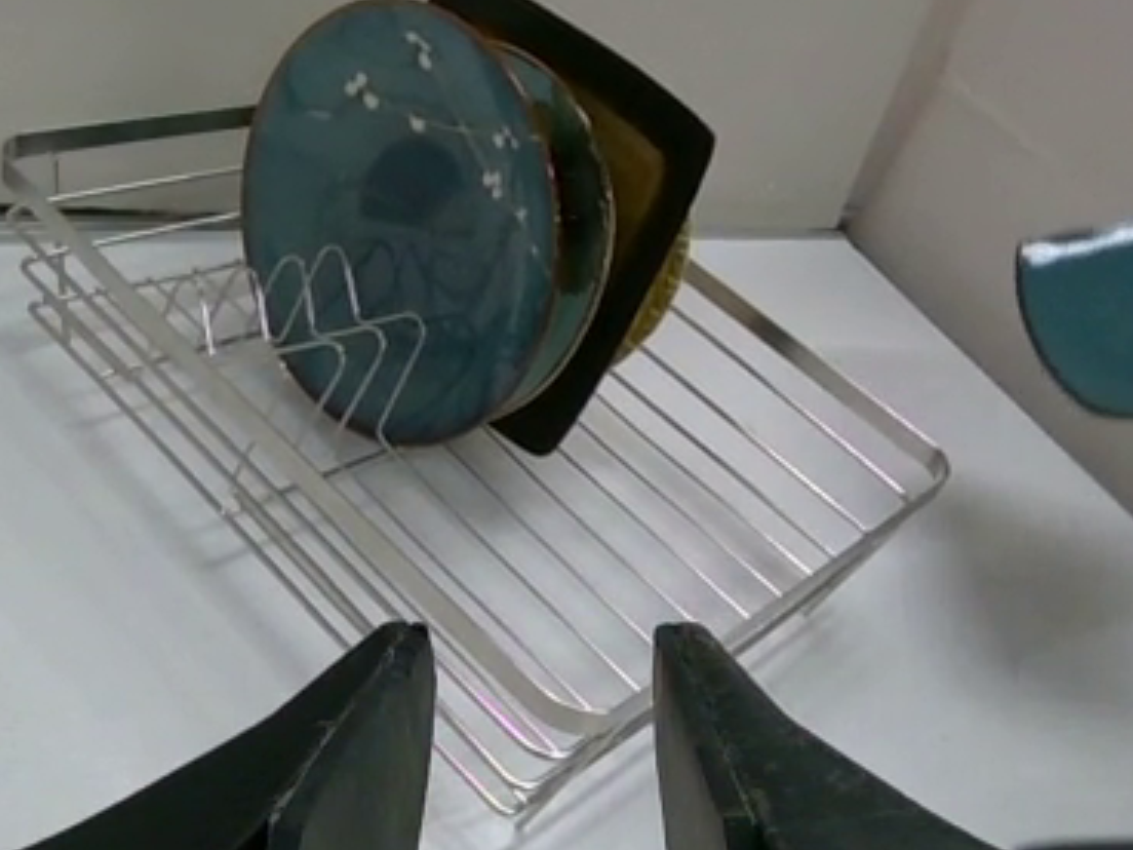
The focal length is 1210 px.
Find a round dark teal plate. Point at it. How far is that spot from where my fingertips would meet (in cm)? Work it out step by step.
Where the fingertips would meet: at (536, 641), depth ≈ 14.9 cm
Round dark teal plate: at (401, 177), depth ≈ 56.7 cm
Forward = object depth − fingertip depth = 56.7 − 14.9 = 41.8 cm
Right of the fingertips ≈ -8.0 cm
Down from the fingertips ≈ -17.3 cm
Total distance = √(forward² + right² + down²) = √(41.8² + (-8.0)² + (-17.3)²) = 45.9 cm
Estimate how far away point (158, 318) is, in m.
0.564
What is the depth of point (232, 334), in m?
0.688
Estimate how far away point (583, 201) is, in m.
0.569
